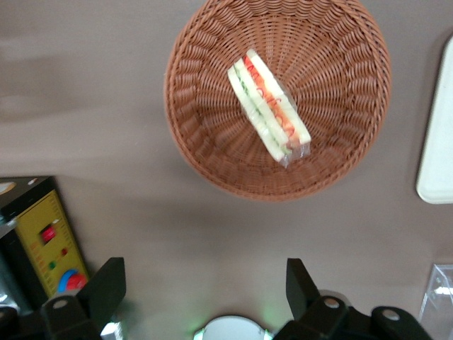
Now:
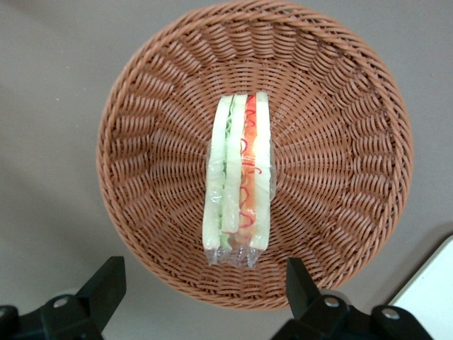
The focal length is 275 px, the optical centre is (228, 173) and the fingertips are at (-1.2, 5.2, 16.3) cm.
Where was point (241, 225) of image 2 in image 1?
[289, 135]
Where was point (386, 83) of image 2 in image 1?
out of view
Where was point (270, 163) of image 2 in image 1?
[282, 90]
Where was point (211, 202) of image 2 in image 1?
[264, 135]
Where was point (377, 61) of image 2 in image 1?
out of view
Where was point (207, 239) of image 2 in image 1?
[275, 155]
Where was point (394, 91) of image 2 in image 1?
out of view
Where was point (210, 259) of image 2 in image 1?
[284, 163]
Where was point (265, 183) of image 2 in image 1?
[287, 104]
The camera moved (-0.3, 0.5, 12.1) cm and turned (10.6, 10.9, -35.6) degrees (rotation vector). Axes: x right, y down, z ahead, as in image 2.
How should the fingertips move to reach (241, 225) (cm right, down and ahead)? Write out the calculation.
Same point in image 1: (289, 135)
Lens distortion: small
With the camera's turn undone = (289, 135) rotated by (-10.6, -10.9, 35.6) degrees = (234, 209)
Shift in y = 209 - 225 = -16 px
Pixels from centre = 209 - 173 = 36 px
Depth = (focal length * move down - pixels from centre * move ahead) / shift = (275 * 0.5 - 36 * 12.1) / (-16) = (137.5 - 435.6) / (-16) = -298.1 / (-16) = 18.6 cm
Right of the camera = (x - centre x) * depth / focal length = (241 - 228) * 18.6 / 275 = 0.9 cm
Down from the camera = (y - centre y) * depth / focal length = (225 - 173) * 18.6 / 275 = 3.5 cm
Offset = (right, down, depth) - fingertips = (0.9, 3.5, 18.6) - (-1.2, 5.2, 16.3) = (2.1, -1.7, 2.3) cm
Between the fingers? no
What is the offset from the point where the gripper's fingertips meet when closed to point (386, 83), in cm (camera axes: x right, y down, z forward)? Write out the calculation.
Same point in image 1: out of view, so can't triangulate
Depth by eye ~ 22.6 cm
Right of the camera ~ 13.1 cm
Down from the camera ~ -7.5 cm
Offset = (right, down, depth) - fingertips = (13.1, -7.5, 22.6) - (-1.2, 5.2, 16.3) = (14.3, -12.7, 6.3) cm
Between the fingers? no
